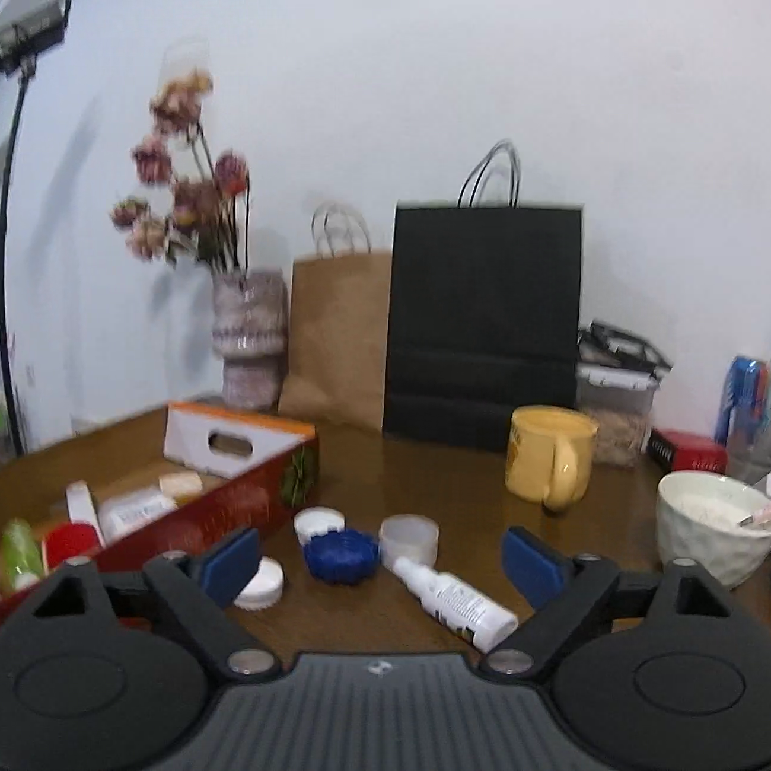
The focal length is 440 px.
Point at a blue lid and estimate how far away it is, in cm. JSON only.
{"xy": [340, 555], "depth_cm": 29.9}
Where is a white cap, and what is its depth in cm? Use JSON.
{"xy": [264, 590], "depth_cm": 26.8}
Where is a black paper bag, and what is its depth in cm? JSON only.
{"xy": [485, 282], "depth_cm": 52.6}
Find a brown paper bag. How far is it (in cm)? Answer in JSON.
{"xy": [340, 290], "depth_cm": 66.5}
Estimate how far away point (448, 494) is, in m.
0.449
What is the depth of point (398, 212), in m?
0.550
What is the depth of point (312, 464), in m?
0.410
